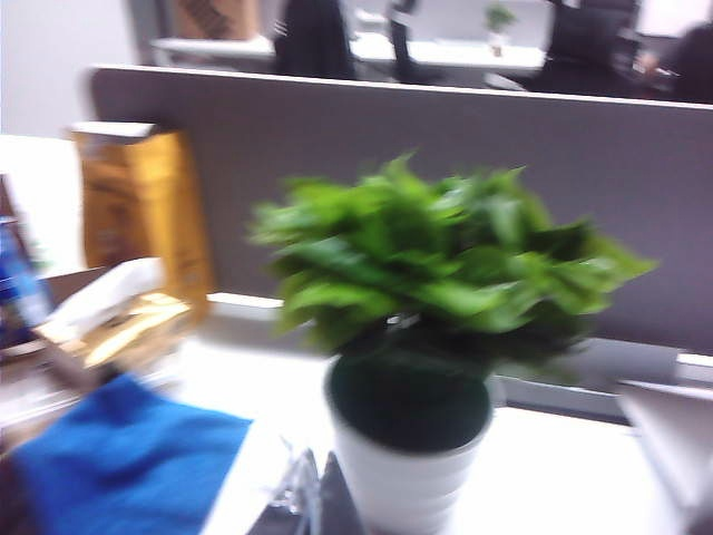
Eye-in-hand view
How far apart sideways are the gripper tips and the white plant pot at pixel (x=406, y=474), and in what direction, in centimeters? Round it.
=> right by 4
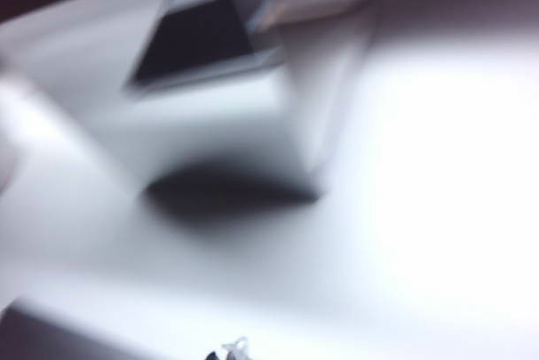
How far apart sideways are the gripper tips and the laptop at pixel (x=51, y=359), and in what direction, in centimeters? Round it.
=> left by 17
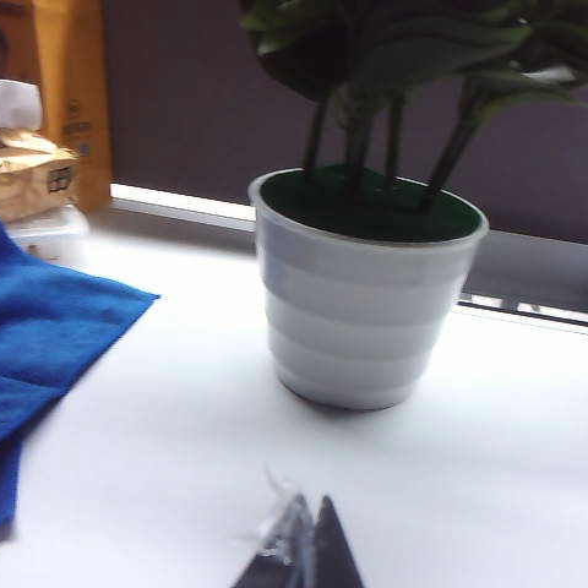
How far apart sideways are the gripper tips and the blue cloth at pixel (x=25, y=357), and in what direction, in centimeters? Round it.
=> left by 22
